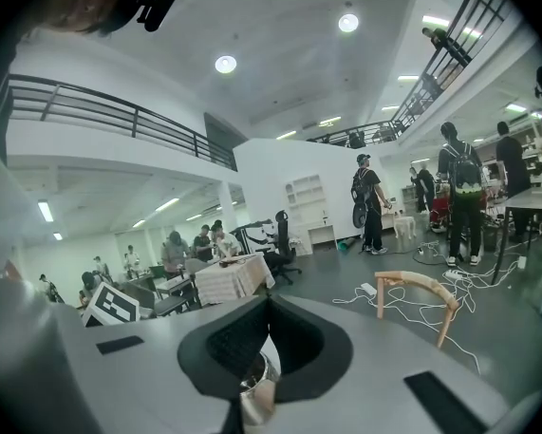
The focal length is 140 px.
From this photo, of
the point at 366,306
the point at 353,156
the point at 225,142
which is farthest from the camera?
the point at 225,142

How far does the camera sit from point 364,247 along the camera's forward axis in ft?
10.69

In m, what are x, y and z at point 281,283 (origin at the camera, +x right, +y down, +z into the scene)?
(0.219, 1.361, 2.758)

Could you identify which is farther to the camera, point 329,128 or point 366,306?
point 329,128

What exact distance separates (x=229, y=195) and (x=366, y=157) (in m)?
3.91

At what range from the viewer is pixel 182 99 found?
134.32 inches

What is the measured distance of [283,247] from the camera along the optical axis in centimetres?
267.7

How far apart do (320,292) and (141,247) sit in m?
8.30

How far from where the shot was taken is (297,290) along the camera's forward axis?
235.3cm

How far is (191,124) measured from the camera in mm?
3713

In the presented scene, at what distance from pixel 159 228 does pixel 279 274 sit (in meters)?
7.52

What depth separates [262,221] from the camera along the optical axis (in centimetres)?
424.1

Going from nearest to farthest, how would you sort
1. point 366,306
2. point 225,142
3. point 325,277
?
point 366,306 → point 325,277 → point 225,142

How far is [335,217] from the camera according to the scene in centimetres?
432.1

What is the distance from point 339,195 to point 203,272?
14.002 feet

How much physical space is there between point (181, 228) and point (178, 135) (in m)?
5.74

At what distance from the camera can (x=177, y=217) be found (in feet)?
22.26

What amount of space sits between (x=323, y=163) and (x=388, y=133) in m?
4.71

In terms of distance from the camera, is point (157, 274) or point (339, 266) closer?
point (339, 266)

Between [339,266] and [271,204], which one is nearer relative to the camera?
[339,266]

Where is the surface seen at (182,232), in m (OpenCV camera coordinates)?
(-5.081, 0.851, 7.409)

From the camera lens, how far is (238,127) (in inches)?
249.36

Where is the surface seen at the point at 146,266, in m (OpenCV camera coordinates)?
(-6.437, 2.518, 5.732)
